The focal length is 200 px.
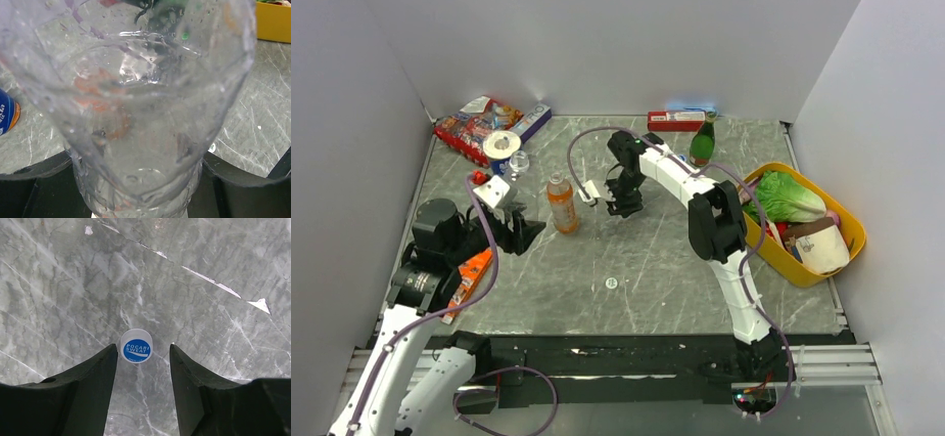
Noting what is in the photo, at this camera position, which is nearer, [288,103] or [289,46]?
[288,103]

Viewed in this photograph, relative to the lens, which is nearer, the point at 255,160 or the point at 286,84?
the point at 255,160

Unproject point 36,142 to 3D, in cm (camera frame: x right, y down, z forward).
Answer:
(-23.5, 7.2, 42.6)

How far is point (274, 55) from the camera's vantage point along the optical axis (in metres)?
0.549

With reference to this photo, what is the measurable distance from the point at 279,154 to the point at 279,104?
0.131m

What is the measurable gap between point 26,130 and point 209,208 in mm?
461

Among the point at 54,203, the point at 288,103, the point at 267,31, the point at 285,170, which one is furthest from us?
the point at 267,31

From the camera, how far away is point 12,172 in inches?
15.61

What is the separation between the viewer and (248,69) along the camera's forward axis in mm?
512

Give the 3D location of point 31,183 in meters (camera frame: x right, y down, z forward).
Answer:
(-0.035, 0.023, 0.060)

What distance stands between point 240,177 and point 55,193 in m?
0.072

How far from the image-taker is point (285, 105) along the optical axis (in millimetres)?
471

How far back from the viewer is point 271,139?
43.0 cm

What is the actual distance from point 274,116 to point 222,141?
153 millimetres

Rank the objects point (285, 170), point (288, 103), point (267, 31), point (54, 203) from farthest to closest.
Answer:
point (267, 31) > point (288, 103) > point (285, 170) > point (54, 203)

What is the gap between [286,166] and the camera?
1.332 ft

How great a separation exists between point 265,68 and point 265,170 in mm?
279

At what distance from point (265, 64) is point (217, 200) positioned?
0.573 meters

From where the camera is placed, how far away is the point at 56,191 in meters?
0.077

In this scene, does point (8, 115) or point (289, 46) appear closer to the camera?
point (8, 115)

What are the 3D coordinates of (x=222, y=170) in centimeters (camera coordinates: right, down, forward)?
(3.4, 2.7, 8.5)

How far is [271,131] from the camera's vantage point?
0.439 m

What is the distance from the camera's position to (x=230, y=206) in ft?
0.204
